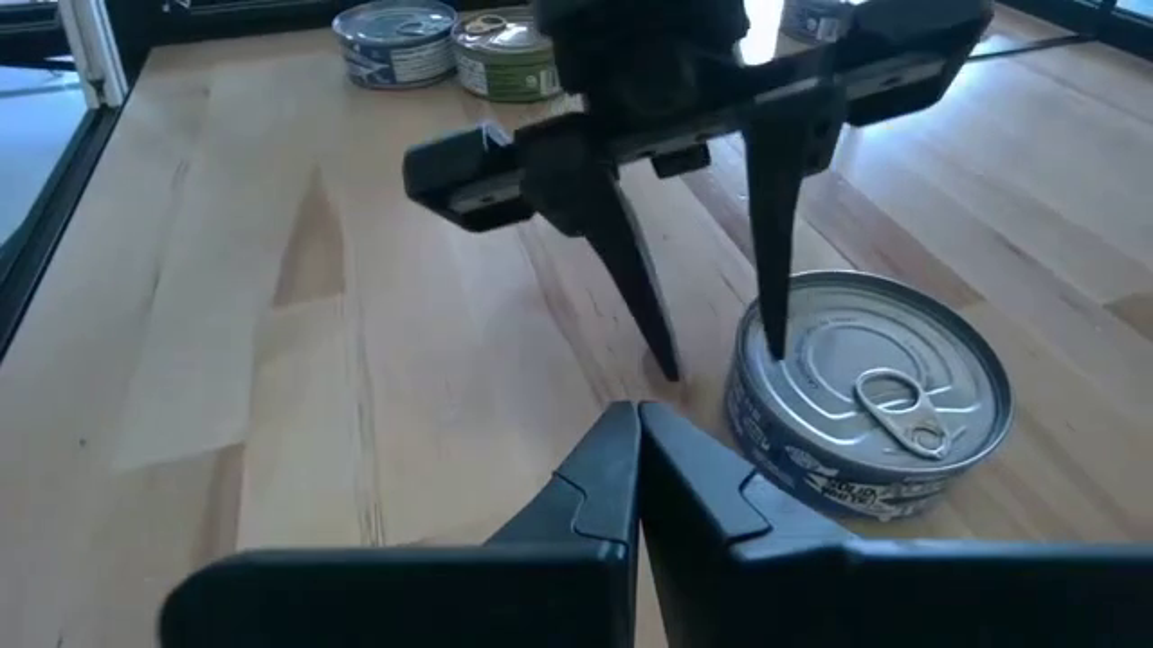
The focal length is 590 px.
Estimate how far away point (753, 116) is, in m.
0.17
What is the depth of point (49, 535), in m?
0.18
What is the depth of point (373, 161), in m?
0.34
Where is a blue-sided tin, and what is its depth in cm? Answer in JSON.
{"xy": [393, 33], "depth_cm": 39.7}
